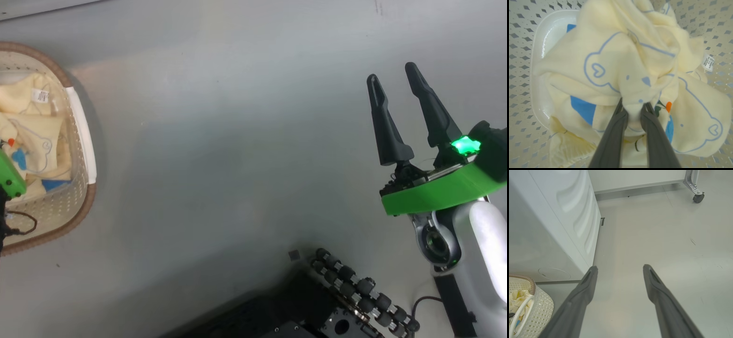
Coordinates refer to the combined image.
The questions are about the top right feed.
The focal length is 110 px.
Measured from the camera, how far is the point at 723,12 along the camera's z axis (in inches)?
6.18

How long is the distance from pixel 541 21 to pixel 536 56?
4.9 centimetres

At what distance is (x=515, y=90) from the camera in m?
0.176

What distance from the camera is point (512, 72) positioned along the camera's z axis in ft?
0.548

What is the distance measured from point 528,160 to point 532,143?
32 millimetres

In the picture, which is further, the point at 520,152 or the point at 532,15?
the point at 520,152

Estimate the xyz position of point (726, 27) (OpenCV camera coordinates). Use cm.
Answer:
(17.2, -9.3, 16.1)

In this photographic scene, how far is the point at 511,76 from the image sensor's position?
167mm

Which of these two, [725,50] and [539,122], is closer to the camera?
[725,50]

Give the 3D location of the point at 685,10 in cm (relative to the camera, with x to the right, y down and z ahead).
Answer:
(9.9, -11.3, 16.0)

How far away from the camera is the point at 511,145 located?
0.206 metres

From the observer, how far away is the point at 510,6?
0.421ft

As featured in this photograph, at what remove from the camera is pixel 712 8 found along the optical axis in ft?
0.513

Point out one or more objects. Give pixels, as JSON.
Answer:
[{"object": "clothes", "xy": [626, 58]}]

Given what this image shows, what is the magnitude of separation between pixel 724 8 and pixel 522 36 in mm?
298

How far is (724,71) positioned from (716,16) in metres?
0.092

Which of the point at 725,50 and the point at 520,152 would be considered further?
the point at 520,152

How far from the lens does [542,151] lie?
21.4 centimetres
